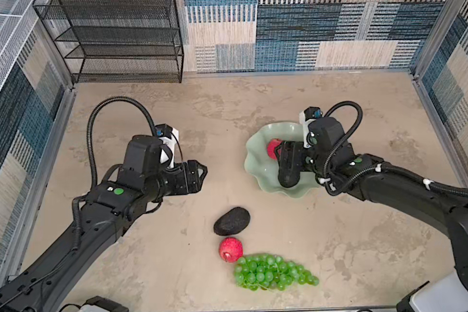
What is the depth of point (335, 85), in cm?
120.9
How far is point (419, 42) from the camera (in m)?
1.19
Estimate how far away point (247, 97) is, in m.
1.18
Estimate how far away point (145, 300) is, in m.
0.81
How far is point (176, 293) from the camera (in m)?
0.81
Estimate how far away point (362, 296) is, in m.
0.80
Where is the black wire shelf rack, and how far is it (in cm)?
(106, 28), 112.2 cm
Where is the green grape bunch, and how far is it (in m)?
(253, 271), 0.802 m
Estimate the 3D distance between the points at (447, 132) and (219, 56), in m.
0.76
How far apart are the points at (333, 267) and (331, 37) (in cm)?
69.2
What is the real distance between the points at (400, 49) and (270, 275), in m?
0.85
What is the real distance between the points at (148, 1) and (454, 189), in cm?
88.1
